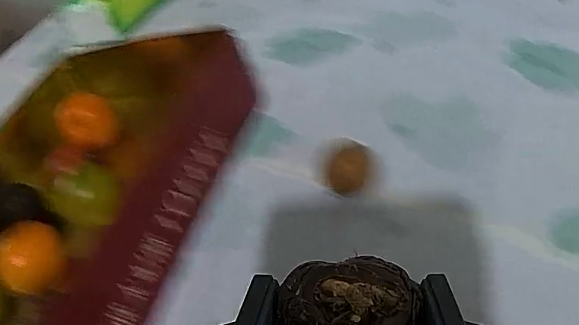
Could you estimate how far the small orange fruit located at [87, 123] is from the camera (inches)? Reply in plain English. The range from the camera to the small orange fruit located at [87, 123] is 10.3 in.
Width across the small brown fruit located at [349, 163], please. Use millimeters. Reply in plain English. The true width of the small brown fruit located at [349, 163] is 21 mm.
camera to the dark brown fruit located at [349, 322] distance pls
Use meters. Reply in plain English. From where the picture was taken, the dark brown fruit located at [349, 322] is about 0.099 m away.
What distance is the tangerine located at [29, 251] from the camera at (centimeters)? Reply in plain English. Seen from the camera, the tangerine located at [29, 251] lies at a depth of 19.2 cm.
